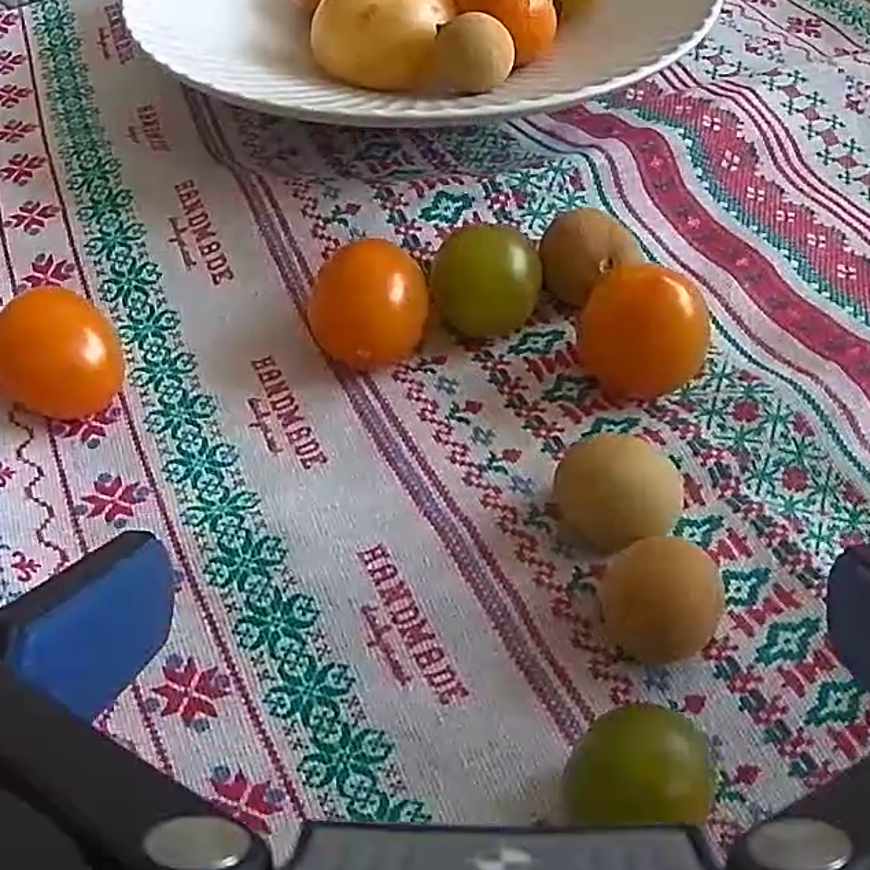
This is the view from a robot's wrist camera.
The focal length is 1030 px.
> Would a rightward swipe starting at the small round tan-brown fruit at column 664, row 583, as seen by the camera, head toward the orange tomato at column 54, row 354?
no
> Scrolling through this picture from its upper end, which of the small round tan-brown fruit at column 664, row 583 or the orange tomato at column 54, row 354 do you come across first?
the orange tomato
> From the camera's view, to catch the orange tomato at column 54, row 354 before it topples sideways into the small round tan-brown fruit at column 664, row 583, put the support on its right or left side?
right
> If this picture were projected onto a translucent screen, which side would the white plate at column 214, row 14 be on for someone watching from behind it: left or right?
right
